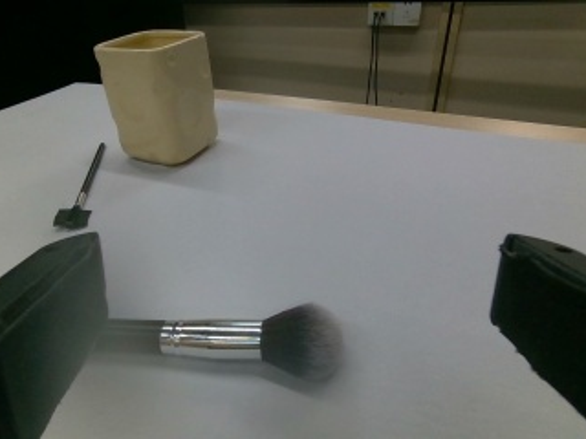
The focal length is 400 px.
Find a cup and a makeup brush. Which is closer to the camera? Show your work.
Cup: pixel (152, 61), depth ~ 32.2 cm
Makeup brush: pixel (292, 341), depth ~ 18.1 cm
Depths: 18.1 < 32.2
Answer: makeup brush
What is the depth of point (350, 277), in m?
0.242
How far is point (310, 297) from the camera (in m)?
0.230
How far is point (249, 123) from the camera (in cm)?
46.2
